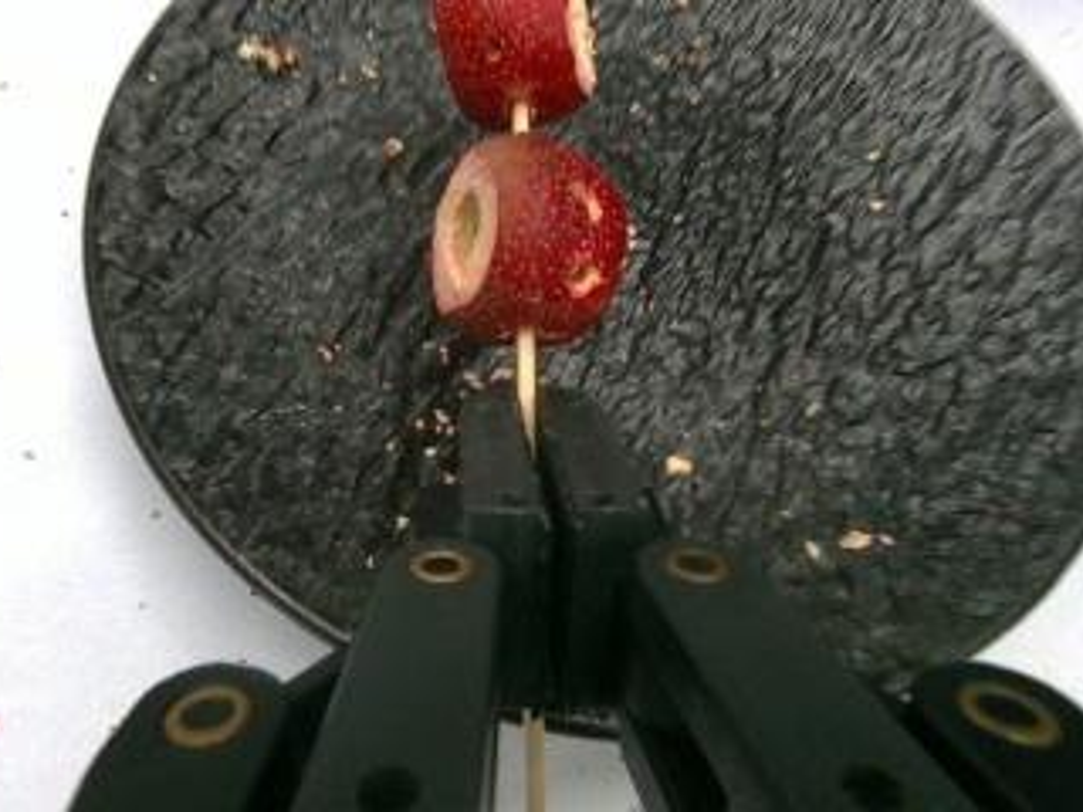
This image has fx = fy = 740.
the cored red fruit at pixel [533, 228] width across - 26 mm
